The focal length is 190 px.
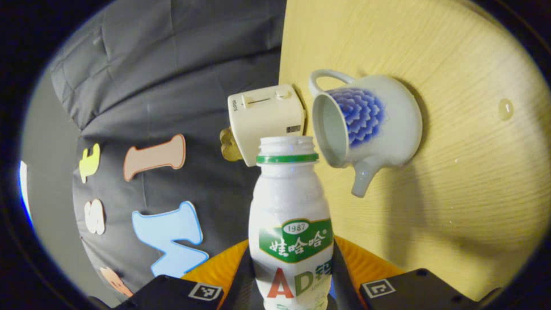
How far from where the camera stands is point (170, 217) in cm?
49.9

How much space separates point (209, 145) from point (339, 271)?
59.8 cm

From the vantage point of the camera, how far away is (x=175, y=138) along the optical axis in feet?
2.038

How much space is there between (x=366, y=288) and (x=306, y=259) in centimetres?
4.4

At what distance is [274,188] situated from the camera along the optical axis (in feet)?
0.322

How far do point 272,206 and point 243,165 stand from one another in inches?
19.23

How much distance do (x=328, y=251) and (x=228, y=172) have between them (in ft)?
1.646

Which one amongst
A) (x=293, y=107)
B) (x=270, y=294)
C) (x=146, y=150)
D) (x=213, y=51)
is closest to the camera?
(x=270, y=294)

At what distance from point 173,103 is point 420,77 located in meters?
0.829

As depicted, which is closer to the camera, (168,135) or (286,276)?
(286,276)

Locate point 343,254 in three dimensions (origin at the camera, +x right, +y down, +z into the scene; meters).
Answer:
(0.044, 0.074, 0.097)

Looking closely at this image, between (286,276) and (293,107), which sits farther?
(293,107)

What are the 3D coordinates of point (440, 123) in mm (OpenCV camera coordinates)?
(101, -24, 76)

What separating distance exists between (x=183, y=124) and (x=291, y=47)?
522 millimetres

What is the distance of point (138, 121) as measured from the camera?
0.666m

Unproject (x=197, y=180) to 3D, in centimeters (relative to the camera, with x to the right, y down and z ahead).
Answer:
(-25.7, 9.2, 55.4)

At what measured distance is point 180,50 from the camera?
0.466 metres

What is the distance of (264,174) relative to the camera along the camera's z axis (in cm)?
10.4

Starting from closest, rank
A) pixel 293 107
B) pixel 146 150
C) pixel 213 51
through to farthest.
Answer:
pixel 293 107 → pixel 213 51 → pixel 146 150

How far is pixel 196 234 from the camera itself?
481 mm

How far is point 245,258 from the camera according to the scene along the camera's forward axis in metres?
0.101

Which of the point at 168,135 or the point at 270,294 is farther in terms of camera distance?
the point at 168,135

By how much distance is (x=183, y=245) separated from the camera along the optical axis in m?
0.464
